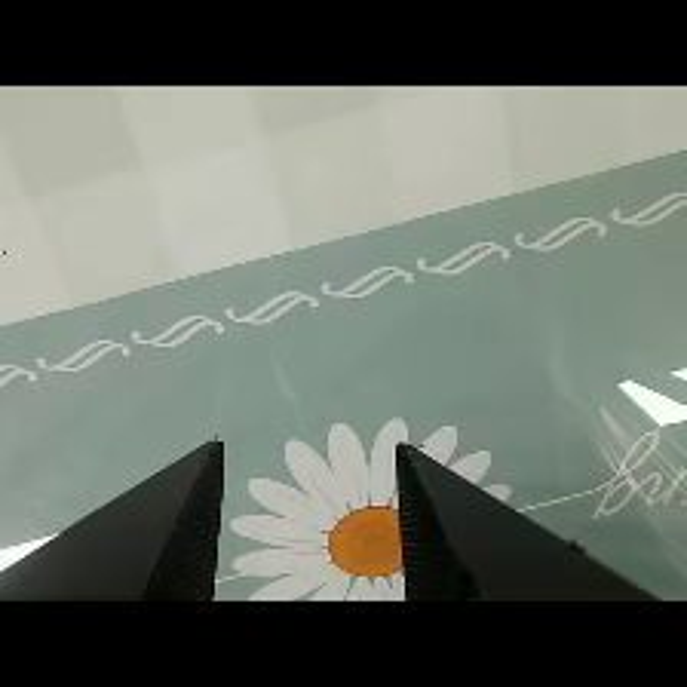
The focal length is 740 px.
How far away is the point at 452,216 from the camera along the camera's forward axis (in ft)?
0.831

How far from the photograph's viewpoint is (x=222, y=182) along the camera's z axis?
9.53 inches

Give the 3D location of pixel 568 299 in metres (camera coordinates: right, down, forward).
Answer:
(0.091, -0.021, 0.269)

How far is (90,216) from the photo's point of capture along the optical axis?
0.243m

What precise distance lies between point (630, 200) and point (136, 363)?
0.183 meters

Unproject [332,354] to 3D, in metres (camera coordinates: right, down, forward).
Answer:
(0.005, 0.000, 0.271)

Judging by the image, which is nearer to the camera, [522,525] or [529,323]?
[522,525]

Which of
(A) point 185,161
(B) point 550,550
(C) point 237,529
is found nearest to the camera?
(B) point 550,550

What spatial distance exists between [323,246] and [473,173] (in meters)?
0.056

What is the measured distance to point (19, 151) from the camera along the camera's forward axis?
233 mm

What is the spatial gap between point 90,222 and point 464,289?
0.431ft

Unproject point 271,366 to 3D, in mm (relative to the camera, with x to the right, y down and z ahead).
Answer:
(-18, 4, 271)

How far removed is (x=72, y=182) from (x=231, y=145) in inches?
2.09

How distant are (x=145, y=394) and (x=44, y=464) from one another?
5.0 cm

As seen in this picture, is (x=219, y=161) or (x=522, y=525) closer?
(x=522, y=525)

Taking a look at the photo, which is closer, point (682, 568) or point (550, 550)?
point (550, 550)

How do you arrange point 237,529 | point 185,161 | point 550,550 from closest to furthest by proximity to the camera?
point 550,550, point 185,161, point 237,529

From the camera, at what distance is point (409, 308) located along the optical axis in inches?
10.48

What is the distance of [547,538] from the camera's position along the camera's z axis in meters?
0.082

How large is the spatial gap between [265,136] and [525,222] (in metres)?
0.094

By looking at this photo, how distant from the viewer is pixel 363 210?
0.250m

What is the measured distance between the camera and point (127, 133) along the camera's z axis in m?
0.233

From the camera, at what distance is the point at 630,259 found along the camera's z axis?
0.265 meters
